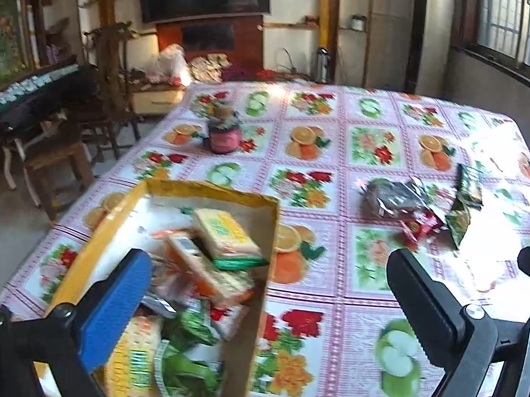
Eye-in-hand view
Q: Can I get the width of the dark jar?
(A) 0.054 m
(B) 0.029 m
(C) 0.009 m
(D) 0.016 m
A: A
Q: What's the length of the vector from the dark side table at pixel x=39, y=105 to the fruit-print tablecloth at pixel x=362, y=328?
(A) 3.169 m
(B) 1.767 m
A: B
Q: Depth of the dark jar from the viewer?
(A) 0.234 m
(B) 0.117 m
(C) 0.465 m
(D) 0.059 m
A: C
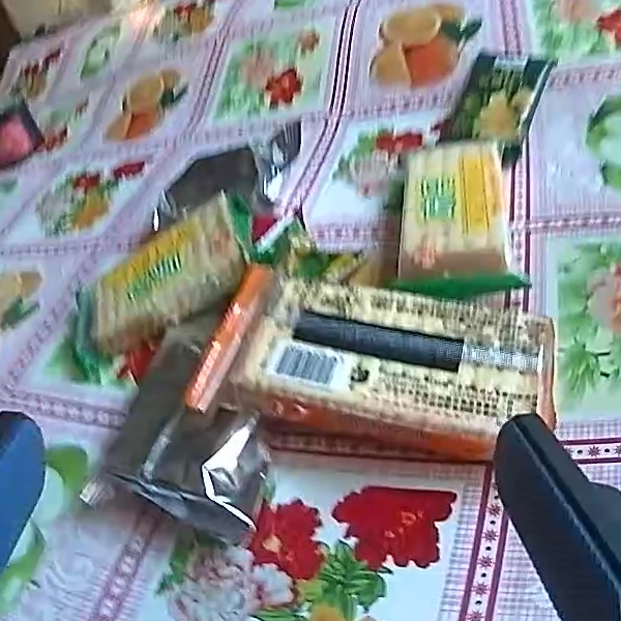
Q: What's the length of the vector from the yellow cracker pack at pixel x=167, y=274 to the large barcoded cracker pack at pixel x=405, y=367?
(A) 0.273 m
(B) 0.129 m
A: B
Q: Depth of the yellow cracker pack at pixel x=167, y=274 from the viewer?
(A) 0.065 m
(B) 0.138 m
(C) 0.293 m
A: C
